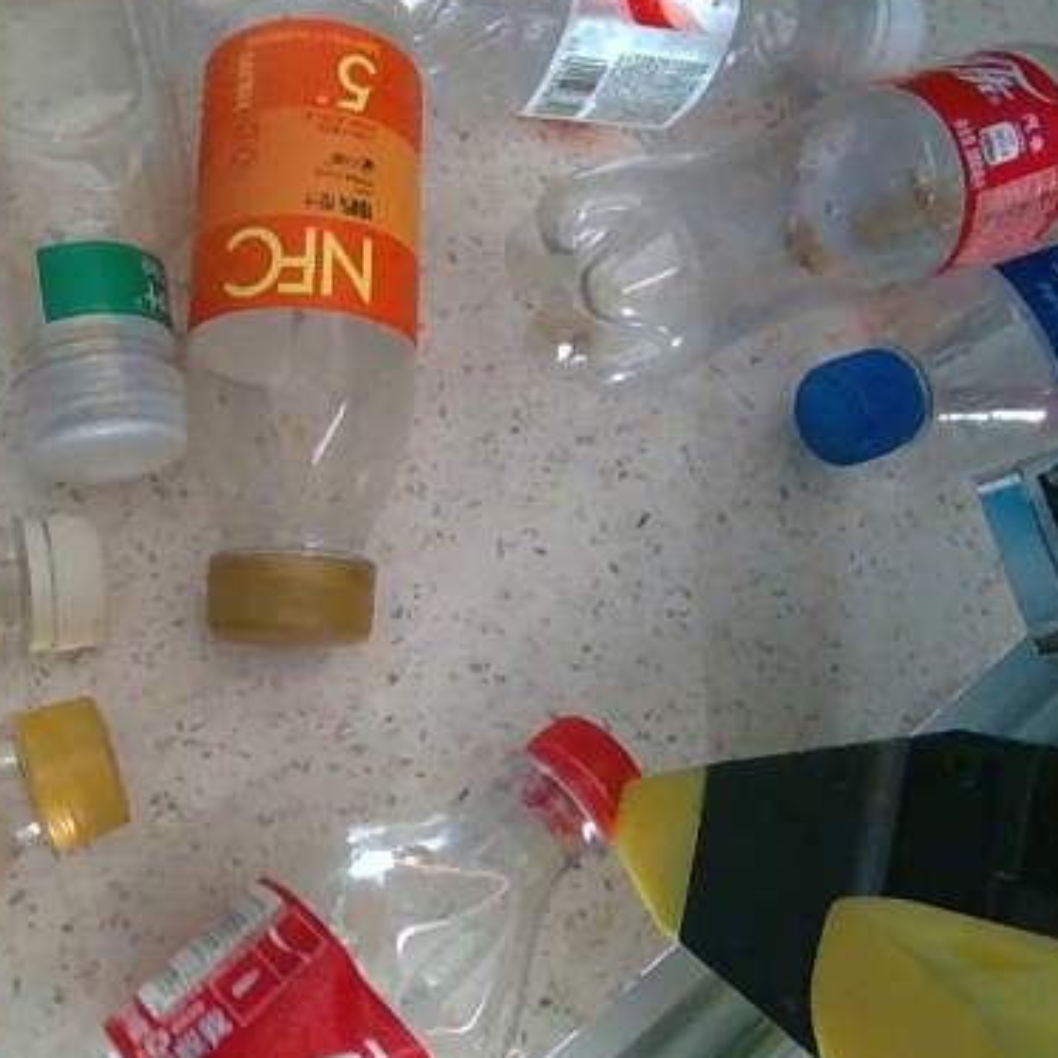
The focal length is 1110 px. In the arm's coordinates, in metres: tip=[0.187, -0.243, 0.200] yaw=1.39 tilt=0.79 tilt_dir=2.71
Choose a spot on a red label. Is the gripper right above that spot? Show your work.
Red label: pixel (1014, 126)
Going straight down, the gripper lands at: (199, 897)
Gap right in the image ≈ 0.211 m
Gap up in the image ≈ 0.209 m
Image right, in the arm's axes = (cos(yaw), sin(yaw)) = (cos(1.39), sin(1.39)) = (0.180, 0.984)
Image up, in the arm's axes = (-sin(yaw), cos(yaw)) = (-0.984, 0.180)
Move = gap right * image right + gap up * image up = 0.211 * (0.180, 0.984) + 0.209 * (-0.984, 0.180) = (-0.168, 0.245) m
Target = tip + move = (0.187, -0.243) + (-0.168, 0.245) = (0.019, 0.002) m
Distance to move = sqrt((-0.168)^2 + 0.245^2) = 0.297 m
Lined up (within 0.02 m)? 0.297 >= 0.02, so no
